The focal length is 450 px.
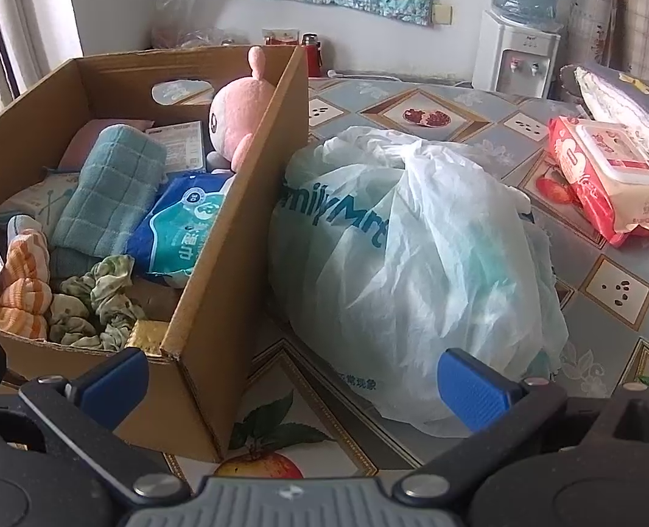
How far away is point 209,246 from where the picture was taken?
8.43 inches

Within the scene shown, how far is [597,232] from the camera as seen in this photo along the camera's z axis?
408mm

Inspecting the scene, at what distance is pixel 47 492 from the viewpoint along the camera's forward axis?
0.05 meters

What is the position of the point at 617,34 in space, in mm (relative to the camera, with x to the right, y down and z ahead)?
(1258, -939, 1450)

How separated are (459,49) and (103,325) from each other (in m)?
1.90

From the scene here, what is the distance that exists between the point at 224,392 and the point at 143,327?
0.08m

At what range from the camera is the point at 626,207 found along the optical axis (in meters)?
0.38

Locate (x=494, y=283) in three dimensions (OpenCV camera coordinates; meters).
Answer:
(0.091, 0.011, 0.232)

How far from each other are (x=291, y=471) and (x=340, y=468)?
0.03m

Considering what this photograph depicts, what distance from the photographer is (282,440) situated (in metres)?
0.26

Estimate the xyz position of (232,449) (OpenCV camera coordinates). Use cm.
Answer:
(-5.4, 11.4, 25.9)

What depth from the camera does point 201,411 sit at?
201mm

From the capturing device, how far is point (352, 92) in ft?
2.03

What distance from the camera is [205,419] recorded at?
205mm

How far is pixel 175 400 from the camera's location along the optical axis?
191 mm

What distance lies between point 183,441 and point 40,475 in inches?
7.14

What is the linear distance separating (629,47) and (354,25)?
1.21m

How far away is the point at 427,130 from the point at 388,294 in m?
0.37

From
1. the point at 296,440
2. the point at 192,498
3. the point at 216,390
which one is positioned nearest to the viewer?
the point at 192,498

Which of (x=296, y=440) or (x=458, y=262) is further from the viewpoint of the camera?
(x=296, y=440)

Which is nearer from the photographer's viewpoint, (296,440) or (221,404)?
(221,404)

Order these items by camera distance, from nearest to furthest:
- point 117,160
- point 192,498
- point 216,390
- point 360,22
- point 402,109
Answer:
1. point 192,498
2. point 216,390
3. point 117,160
4. point 402,109
5. point 360,22

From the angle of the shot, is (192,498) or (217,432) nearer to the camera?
(192,498)
